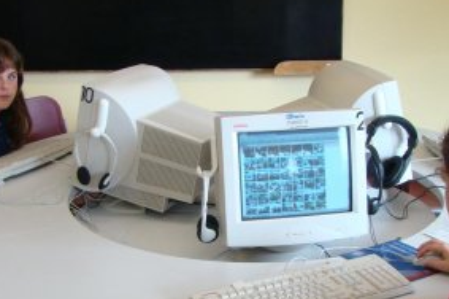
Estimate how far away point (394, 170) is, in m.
2.119
